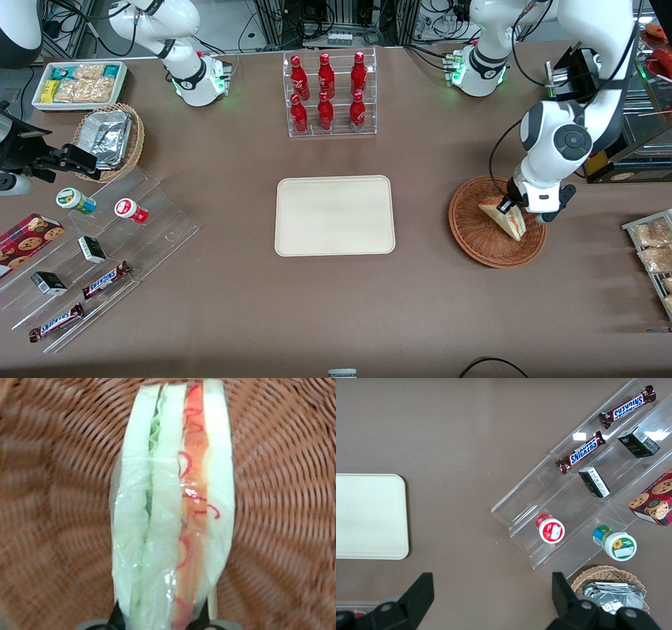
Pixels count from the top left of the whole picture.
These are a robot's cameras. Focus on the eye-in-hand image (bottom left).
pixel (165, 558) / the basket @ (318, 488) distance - 6.6 in
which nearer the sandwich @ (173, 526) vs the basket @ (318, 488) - The sandwich
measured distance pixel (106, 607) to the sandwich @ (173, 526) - 6.8 in
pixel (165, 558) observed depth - 5.6 in
